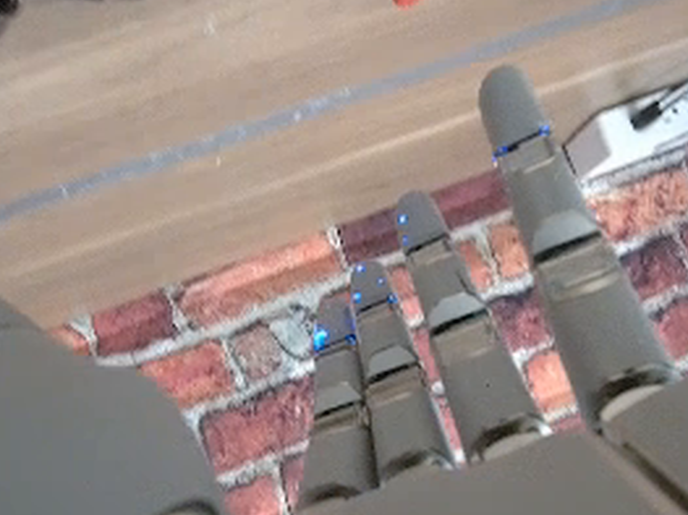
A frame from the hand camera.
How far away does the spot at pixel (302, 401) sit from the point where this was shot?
0.593 m or so.

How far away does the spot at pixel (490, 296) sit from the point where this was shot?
0.649 m or so.

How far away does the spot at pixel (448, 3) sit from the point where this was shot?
0.354 m or so.

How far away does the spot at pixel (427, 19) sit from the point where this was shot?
0.361 m or so.

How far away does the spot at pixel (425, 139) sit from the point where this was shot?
0.531 m or so.

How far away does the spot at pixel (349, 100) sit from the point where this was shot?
0.411 m or so.

